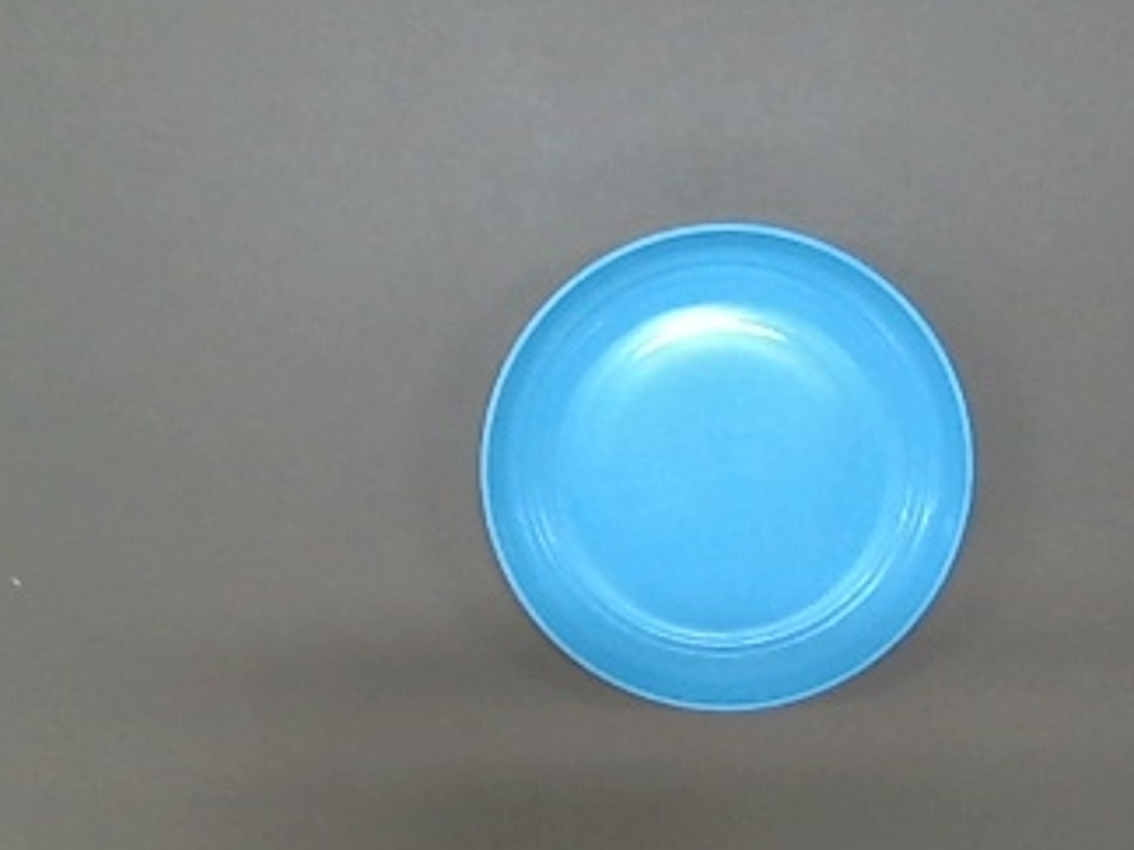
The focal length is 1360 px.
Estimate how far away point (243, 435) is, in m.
0.573
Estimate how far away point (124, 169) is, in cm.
56.4
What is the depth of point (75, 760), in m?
0.585
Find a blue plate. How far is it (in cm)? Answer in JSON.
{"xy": [726, 442], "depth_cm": 56.2}
